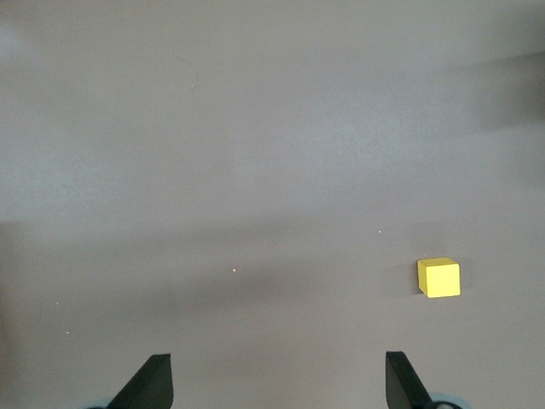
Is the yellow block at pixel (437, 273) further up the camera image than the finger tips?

Yes.

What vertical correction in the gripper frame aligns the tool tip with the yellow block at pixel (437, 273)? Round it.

You'd move 5cm down.

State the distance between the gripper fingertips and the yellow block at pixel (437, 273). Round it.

44cm away.

